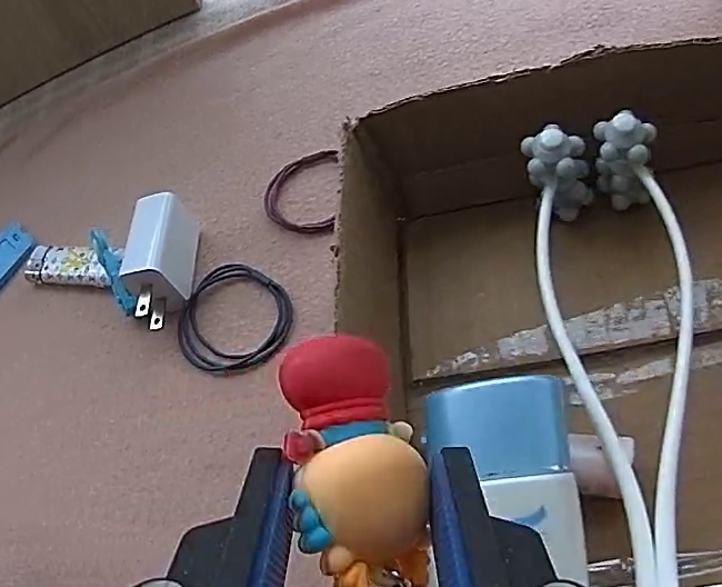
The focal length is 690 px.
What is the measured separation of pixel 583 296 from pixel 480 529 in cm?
17.9

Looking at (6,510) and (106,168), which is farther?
(106,168)

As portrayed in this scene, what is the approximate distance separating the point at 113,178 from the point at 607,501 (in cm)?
33.6

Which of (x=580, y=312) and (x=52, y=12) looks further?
(x=52, y=12)

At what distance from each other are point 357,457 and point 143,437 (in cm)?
20.8

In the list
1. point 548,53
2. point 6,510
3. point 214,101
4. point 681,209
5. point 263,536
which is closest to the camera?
point 263,536

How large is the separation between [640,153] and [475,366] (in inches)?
3.95

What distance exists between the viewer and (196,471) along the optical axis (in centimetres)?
28.0

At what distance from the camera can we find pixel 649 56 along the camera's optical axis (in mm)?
232

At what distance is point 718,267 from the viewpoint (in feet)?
0.789

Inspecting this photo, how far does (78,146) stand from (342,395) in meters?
0.385

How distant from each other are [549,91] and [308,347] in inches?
6.54

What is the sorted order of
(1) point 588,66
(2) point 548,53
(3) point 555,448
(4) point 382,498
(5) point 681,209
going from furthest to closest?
(2) point 548,53 > (5) point 681,209 > (1) point 588,66 > (3) point 555,448 > (4) point 382,498

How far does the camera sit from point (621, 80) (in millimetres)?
240

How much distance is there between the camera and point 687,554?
0.196 m

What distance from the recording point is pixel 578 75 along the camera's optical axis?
241 mm

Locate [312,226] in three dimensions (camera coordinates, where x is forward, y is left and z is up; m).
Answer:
(0.324, 0.023, 0.032)

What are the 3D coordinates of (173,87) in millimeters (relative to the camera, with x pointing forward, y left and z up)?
(434, 126, 138)

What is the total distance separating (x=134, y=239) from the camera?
315 millimetres

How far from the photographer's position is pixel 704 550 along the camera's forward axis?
0.636 ft

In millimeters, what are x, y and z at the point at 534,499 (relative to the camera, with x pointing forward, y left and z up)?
(182, -49, -58)

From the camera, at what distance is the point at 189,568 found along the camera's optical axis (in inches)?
3.45

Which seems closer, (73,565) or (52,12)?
(73,565)
